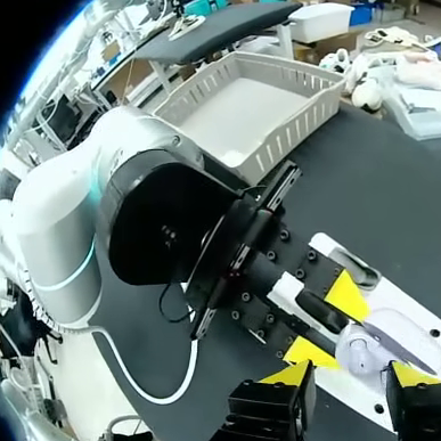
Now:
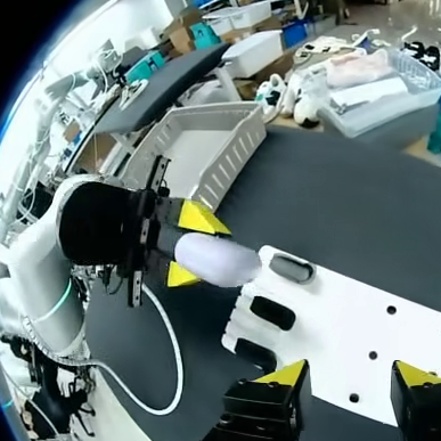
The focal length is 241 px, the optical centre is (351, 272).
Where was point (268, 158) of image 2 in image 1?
[336, 138]
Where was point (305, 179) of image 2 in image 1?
[375, 174]
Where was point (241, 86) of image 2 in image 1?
[297, 49]
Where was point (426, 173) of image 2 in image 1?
out of view
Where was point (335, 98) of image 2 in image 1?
[404, 95]
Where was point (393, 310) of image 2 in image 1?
[437, 334]
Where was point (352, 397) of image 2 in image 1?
[377, 407]
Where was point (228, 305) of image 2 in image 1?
[262, 287]
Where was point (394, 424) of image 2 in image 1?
hidden
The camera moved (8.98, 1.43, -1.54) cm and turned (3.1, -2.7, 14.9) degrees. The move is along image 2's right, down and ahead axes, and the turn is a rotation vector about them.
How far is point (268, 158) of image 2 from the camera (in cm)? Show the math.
Match in image 1: (336, 138)
Lens distortion: too large to triangulate
Depth by eye ≈ 38.6 cm
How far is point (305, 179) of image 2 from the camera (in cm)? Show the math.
Match in image 1: (375, 174)
Lens distortion: too large to triangulate
Depth by eye ≈ 36.6 cm
